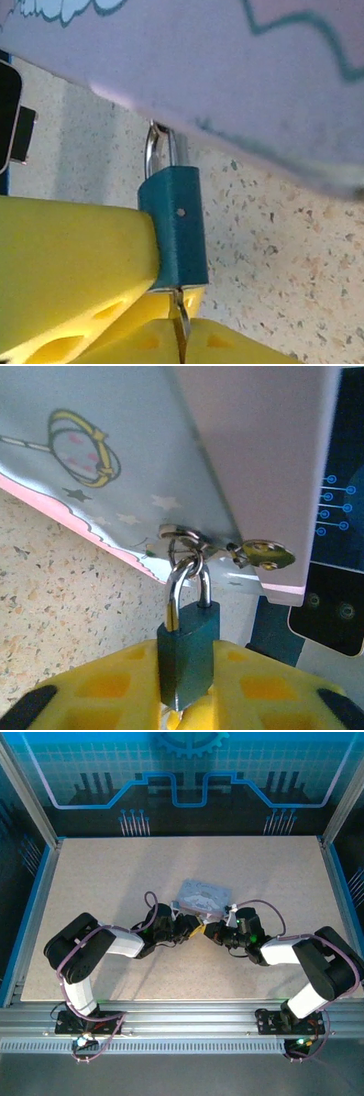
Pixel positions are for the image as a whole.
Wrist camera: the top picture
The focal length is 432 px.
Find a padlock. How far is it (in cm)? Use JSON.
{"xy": [175, 223], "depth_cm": 9.0}
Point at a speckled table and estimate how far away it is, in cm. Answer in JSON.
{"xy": [351, 278], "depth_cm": 12.7}
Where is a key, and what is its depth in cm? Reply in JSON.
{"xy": [182, 322], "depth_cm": 8.8}
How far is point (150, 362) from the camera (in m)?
0.072
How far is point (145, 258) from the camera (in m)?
0.091
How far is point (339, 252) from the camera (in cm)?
13.1
